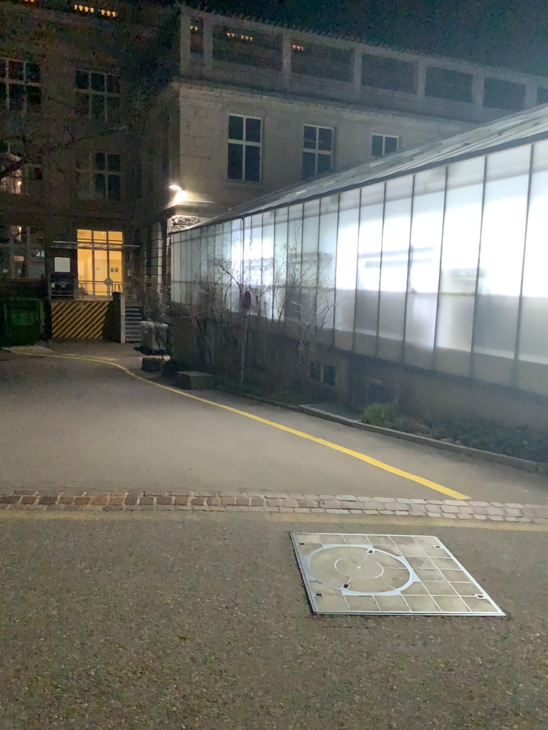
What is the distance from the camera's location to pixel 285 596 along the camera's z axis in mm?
3424

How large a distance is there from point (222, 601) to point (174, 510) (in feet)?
4.51

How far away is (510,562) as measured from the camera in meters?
4.04

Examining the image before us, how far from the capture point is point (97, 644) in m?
2.87

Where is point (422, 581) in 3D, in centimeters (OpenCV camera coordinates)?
(90, 136, 366)

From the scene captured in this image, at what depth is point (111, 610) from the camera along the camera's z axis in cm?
317

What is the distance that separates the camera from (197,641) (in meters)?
2.93

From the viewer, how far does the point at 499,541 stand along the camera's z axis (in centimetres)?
435

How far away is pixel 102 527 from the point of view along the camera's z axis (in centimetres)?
423

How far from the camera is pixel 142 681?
2.62 metres

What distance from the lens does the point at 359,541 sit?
4207 millimetres

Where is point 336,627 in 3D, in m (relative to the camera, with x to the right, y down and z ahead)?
(0.33, 1.39, 3.12)

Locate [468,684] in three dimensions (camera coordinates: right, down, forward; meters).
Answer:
(0.88, 1.47, 2.72)

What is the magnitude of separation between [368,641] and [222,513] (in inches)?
72.8
